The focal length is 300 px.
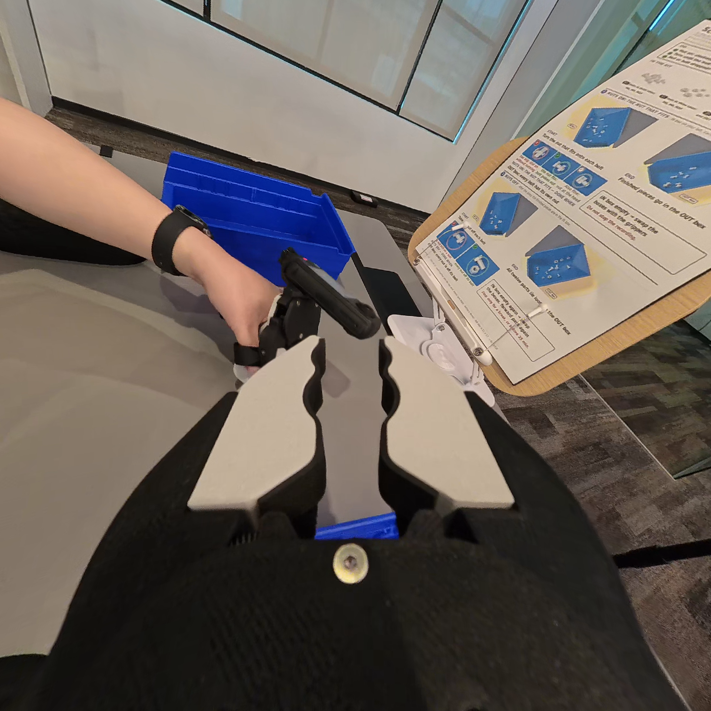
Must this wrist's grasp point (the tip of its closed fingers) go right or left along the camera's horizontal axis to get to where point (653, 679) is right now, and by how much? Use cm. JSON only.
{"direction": "right", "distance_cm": 4.3}

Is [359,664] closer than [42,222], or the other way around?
[359,664]

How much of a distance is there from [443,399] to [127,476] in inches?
12.64

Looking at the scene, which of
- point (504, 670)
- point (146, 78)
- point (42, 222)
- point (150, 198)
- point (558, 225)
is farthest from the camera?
point (146, 78)

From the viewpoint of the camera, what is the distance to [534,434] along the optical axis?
170.8cm

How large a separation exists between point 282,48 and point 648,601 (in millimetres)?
3824

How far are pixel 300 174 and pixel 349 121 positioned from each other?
0.610m

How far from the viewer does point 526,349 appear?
0.363 m

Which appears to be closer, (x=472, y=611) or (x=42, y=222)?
(x=472, y=611)

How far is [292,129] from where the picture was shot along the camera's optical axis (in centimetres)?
250.1

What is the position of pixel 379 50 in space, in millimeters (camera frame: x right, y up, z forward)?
(187, 2390, 2335)

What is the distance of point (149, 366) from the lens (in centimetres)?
35.4

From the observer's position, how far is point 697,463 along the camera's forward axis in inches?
85.87

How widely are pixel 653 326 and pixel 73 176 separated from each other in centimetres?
56.3

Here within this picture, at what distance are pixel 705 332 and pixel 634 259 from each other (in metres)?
7.270

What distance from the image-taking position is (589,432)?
1.936 metres

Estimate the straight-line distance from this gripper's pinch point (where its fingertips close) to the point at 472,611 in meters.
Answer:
0.112

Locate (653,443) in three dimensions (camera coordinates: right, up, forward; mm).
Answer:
(2156, -639, 2159)

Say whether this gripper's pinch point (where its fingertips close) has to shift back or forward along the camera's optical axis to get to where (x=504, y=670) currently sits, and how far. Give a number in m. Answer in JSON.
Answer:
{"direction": "back", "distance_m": 0.106}

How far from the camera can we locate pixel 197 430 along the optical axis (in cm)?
8.1

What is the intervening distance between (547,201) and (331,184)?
3042 mm

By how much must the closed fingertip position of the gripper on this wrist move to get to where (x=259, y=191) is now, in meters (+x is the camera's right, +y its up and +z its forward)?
(-0.185, 0.312, 0.434)

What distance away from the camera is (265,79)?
2217 millimetres

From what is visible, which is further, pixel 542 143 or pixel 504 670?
pixel 542 143

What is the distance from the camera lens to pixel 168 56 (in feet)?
6.509

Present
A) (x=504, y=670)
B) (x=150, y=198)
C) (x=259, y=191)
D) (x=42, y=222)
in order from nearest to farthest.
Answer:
(x=504, y=670)
(x=150, y=198)
(x=42, y=222)
(x=259, y=191)

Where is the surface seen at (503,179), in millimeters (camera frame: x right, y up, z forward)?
(215, 256, 433)
